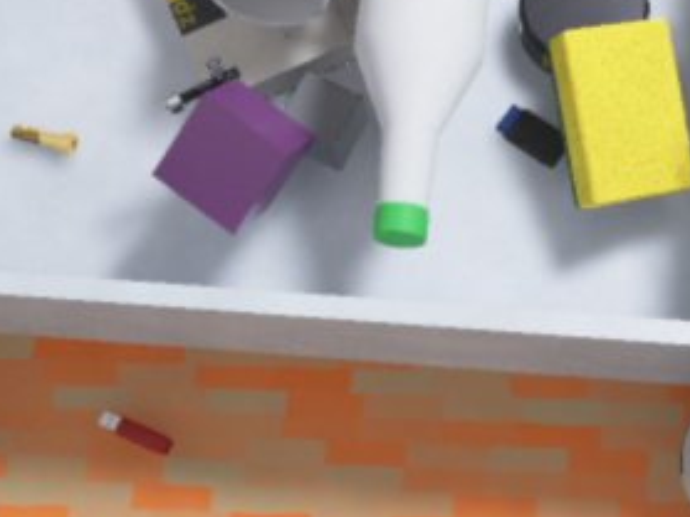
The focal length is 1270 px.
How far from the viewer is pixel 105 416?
797 mm

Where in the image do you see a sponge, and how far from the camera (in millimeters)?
[621, 112], 747 millimeters

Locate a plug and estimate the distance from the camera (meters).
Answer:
(532, 134), 0.804 meters

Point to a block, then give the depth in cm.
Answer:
(327, 117), 79.2 cm

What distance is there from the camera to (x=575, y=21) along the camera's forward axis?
0.79 meters

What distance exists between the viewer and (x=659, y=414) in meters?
0.76

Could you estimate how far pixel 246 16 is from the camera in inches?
31.54
